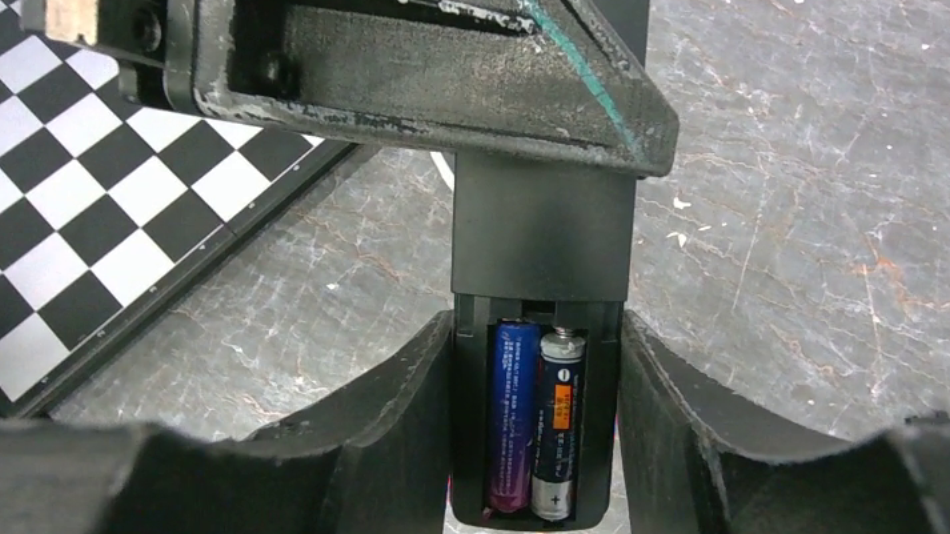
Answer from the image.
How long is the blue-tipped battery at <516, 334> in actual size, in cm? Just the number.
4.3
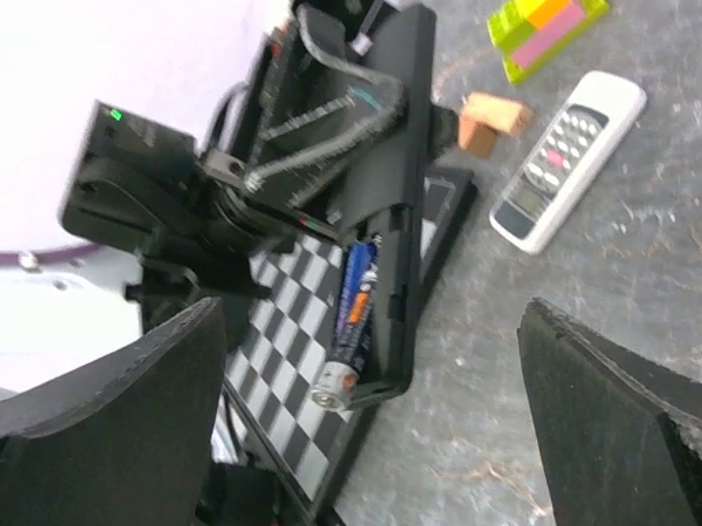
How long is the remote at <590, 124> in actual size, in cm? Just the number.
13.4
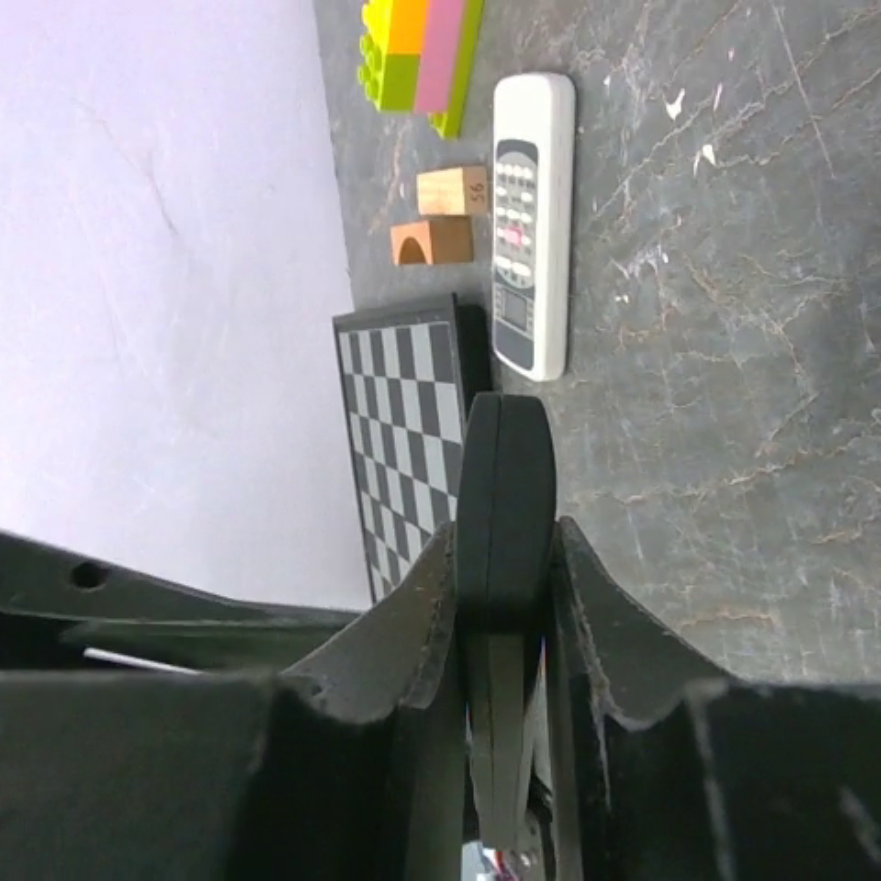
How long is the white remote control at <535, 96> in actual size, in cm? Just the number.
13.1
